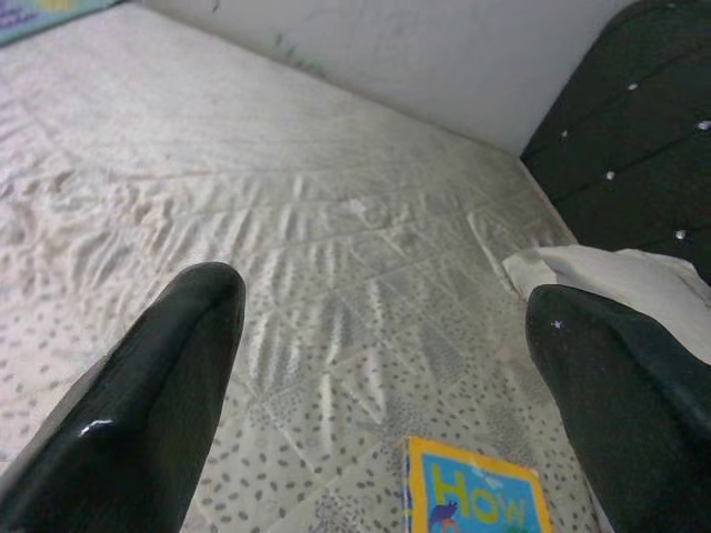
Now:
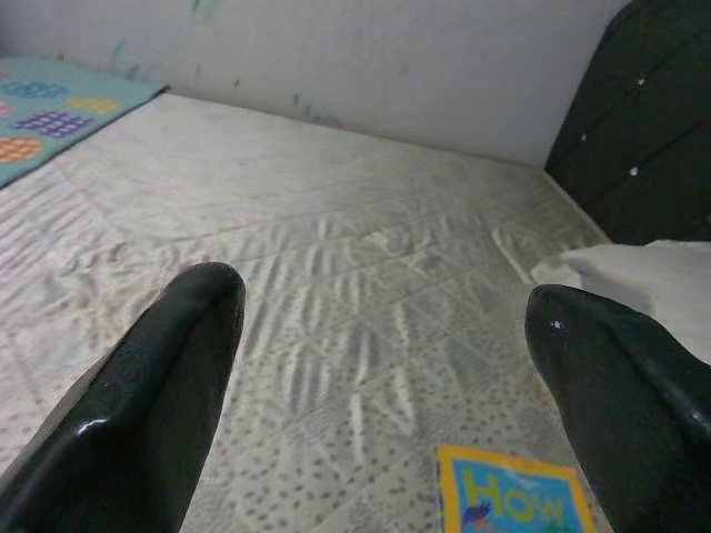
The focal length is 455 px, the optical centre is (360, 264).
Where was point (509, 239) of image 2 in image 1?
[483, 225]
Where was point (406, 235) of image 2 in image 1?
[384, 207]
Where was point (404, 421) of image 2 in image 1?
[375, 408]
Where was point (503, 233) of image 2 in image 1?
[478, 218]
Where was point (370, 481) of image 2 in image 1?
[338, 472]
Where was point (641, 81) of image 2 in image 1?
[632, 86]
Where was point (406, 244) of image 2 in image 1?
[383, 217]
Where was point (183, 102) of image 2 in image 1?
[150, 18]
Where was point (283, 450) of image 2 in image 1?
[246, 432]
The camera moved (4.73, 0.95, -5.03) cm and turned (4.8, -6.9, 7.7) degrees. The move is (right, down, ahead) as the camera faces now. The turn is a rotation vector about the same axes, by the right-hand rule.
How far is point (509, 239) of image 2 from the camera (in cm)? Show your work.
Match in image 1: (483, 225)
Lens distortion: small
With the camera's turn undone = (483, 225) rotated by (-4.8, 6.9, -7.7) degrees = (539, 242)
Shift in x = 539 - 509 = 30 px
Pixels from centre = 539 - 360 = 179 px
Depth = (focal length · move right - pixels from centre · move ahead) / shift = (455 · 4.73 - 179 · (-5.03)) / 30 = (2152.15 - (-900.37)) / 30 = 3052.52 / 30 = 101.8 cm
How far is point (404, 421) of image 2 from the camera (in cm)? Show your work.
Match in image 1: (375, 408)
Lens distortion: small
With the camera's turn undone = (375, 408) rotated by (-4.8, 6.9, -7.7) degrees = (454, 446)
Shift in x = 454 - 404 = 50 px
Pixels from centre = 454 - 360 = 94 px
Depth = (focal length · move right - pixels from centre · move ahead) / shift = (455 · 4.73 - 94 · (-5.03)) / 50 = (2152.15 - (-472.82)) / 50 = 2624.97 / 50 = 52.5 cm
